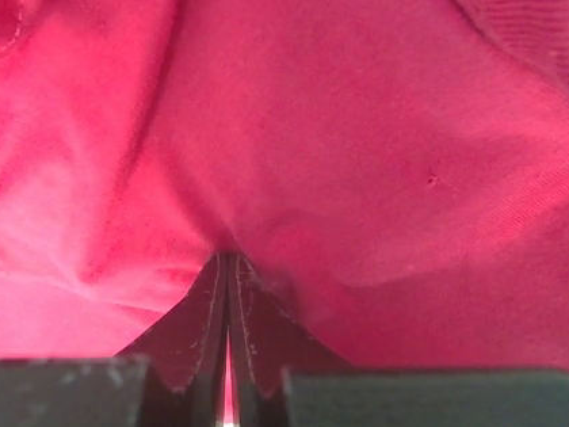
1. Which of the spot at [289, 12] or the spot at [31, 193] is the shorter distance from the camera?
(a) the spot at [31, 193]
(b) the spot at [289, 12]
b
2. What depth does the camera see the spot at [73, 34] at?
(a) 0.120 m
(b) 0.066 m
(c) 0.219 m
a
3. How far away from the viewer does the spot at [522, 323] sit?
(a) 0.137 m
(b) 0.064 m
a
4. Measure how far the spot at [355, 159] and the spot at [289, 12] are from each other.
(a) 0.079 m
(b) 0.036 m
b
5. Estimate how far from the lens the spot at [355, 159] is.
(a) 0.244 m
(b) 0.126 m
b
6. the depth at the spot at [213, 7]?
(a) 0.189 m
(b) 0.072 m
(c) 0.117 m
c
